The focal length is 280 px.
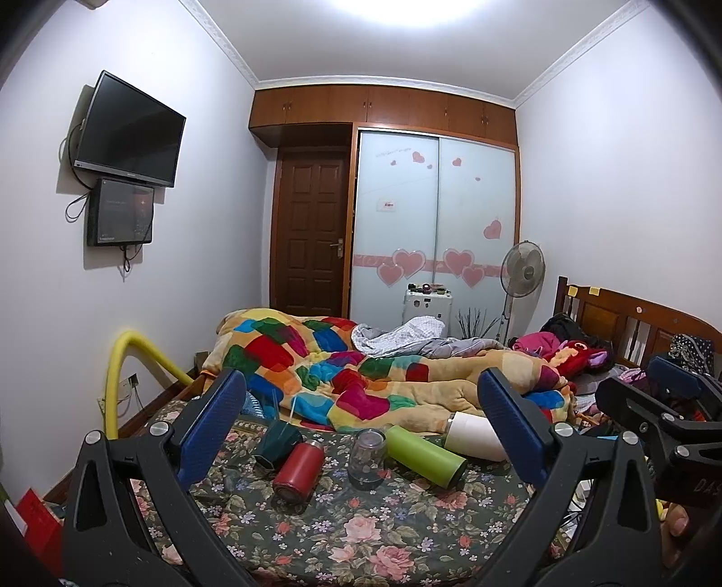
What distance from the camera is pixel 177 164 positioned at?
1209mm

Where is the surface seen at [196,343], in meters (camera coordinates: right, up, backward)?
(-1.188, -0.376, -1.712)

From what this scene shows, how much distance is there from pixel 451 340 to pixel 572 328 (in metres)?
0.796

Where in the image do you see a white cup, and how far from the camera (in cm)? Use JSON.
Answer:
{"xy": [474, 435], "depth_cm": 44.1}

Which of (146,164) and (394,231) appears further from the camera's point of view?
(394,231)

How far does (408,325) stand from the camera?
4.339 feet

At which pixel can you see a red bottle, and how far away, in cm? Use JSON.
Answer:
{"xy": [298, 468], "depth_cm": 37.8}

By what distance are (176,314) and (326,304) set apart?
1762 mm

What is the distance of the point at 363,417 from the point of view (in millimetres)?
723

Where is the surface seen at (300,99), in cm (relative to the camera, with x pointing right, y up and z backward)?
(-57.6, 179.0, -210.2)

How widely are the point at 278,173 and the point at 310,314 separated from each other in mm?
1656

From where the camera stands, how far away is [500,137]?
2.100m

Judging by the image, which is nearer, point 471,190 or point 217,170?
point 217,170

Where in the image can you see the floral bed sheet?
[362,532]

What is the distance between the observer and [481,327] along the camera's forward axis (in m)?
2.363

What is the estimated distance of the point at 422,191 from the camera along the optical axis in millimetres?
2257

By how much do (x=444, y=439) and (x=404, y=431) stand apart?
3.31 inches

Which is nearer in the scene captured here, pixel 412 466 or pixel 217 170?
pixel 412 466

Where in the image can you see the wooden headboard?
(632, 317)

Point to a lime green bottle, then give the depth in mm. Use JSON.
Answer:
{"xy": [423, 454], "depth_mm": 420}

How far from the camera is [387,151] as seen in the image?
2.216 metres

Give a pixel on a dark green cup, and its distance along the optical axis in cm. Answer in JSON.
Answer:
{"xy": [275, 444], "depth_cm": 42.6}

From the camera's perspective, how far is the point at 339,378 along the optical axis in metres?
0.921
